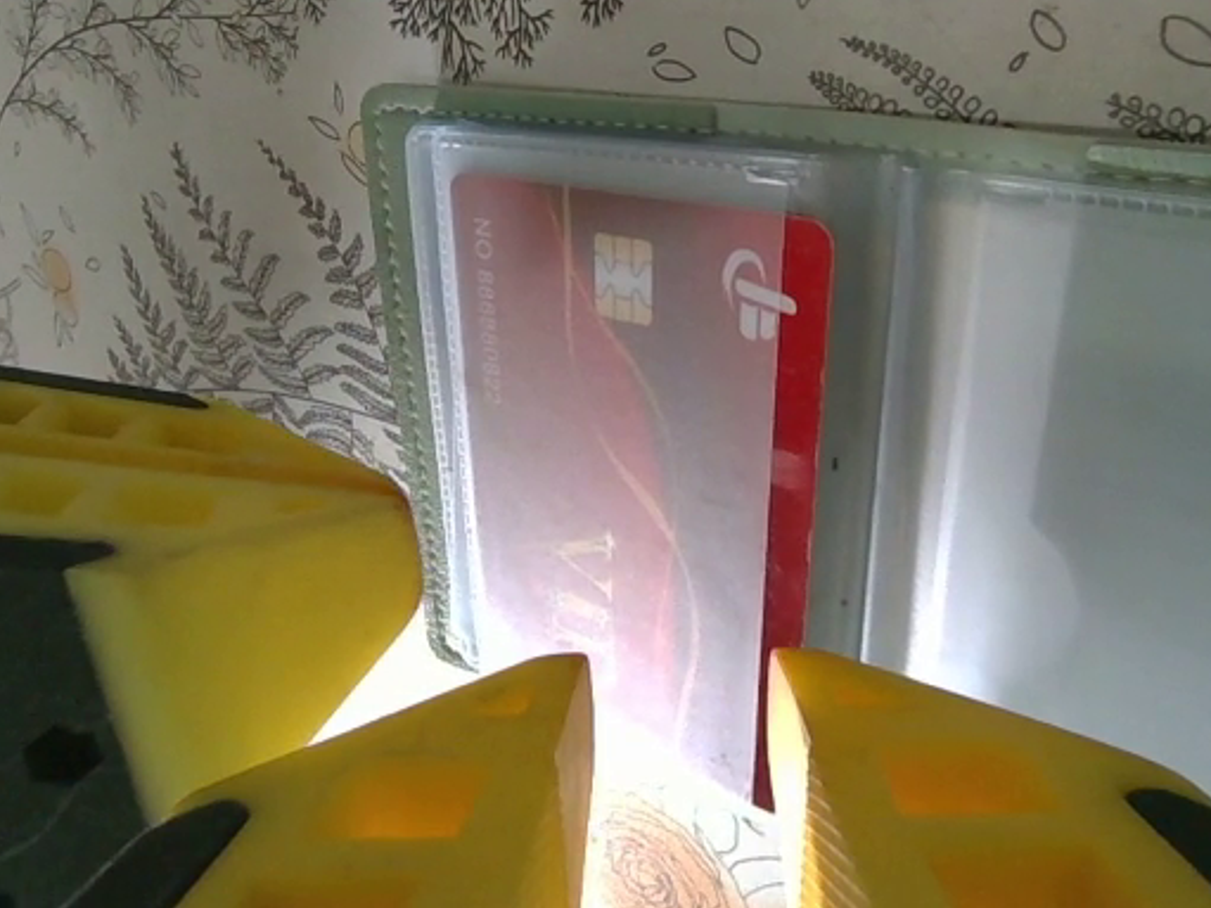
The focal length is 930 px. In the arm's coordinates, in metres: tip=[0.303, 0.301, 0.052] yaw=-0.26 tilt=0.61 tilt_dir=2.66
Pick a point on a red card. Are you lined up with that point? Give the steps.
Red card: at (629, 325)
Going straight down, the gripper lands at: (803, 570)
Error right in the image ≈ -0.023 m
Error up in the image ≈ 0.029 m
Image right, in the arm's axes = (cos(yaw), sin(yaw)) = (cos(-0.26), sin(-0.26)) = (0.966, -0.257)
Image up, in the arm's axes = (-sin(yaw), cos(yaw)) = (0.257, 0.966)
Move = error right · image right + error up · image up = -0.023 · (0.966, -0.257) + 0.029 · (0.257, 0.966) = (-0.015, 0.034) m
Target = tip + move = (0.303, 0.301) + (-0.015, 0.034) = (0.288, 0.335) m
Length of the move = √((-0.015)² + 0.034²) = 0.037 m
Lined up (within 0.02 m)? 0.037 ≥ 0.02, so no
